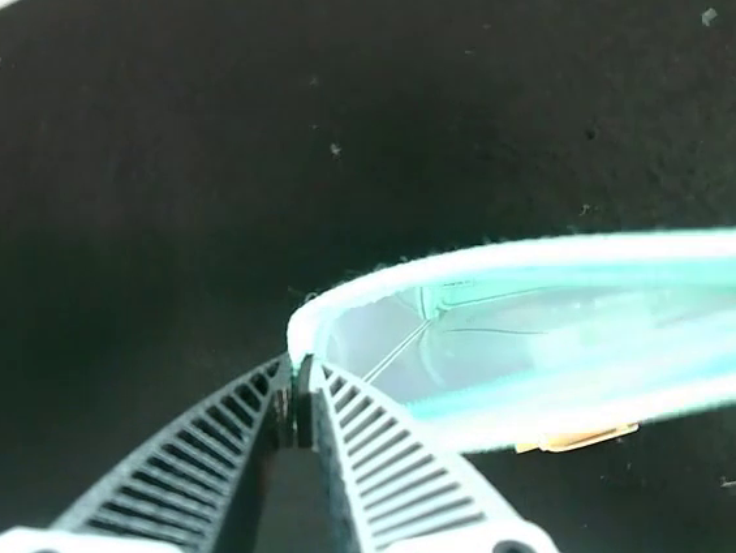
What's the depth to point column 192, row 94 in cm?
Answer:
33.9 cm
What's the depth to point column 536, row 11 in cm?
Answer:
31.6 cm
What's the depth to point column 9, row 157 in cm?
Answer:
35.0 cm
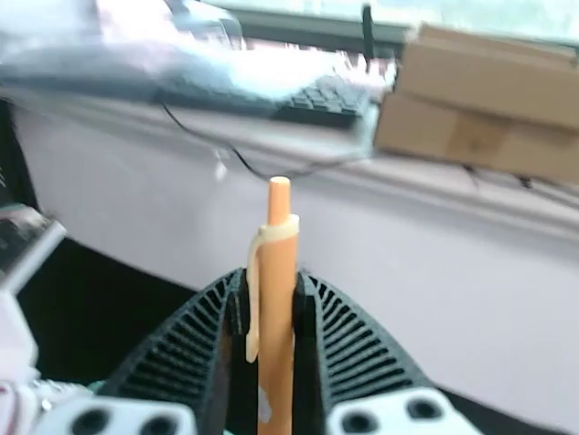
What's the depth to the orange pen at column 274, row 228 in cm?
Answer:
12.3 cm
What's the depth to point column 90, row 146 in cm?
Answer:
58.0 cm
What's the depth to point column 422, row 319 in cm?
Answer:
44.0 cm
